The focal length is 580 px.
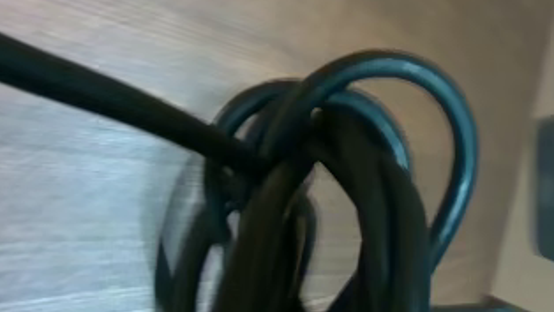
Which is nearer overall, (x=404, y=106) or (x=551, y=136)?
(x=551, y=136)

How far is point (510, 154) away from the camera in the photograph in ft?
2.285

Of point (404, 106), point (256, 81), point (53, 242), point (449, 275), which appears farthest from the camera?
point (449, 275)

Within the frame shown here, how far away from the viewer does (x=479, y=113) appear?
0.592m

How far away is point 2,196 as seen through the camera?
244 millimetres

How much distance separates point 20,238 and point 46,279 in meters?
0.023

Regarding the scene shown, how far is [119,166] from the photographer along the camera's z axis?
28.0 centimetres

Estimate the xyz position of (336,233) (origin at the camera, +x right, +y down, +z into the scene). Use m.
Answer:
(0.045, 0.058, 0.427)

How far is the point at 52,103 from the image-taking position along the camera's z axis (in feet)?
0.826

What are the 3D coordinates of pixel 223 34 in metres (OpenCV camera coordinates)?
(-0.026, -0.061, 0.312)

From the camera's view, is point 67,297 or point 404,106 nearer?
point 67,297

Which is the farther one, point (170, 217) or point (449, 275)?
point (449, 275)

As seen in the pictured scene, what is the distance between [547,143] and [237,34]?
0.664 feet

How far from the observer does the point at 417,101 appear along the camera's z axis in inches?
19.02

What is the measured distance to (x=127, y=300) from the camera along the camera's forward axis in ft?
0.970

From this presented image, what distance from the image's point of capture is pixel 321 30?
1.220 feet

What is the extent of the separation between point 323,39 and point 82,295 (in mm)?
207

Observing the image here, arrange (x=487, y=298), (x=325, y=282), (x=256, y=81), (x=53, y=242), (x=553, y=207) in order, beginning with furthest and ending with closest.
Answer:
(x=487, y=298), (x=325, y=282), (x=256, y=81), (x=53, y=242), (x=553, y=207)

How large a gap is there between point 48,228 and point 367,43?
246mm

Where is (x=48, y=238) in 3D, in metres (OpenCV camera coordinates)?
(-0.095, 0.036, 0.261)

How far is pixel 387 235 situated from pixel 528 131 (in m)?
0.723

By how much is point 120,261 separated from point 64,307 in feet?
0.105

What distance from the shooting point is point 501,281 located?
0.747m
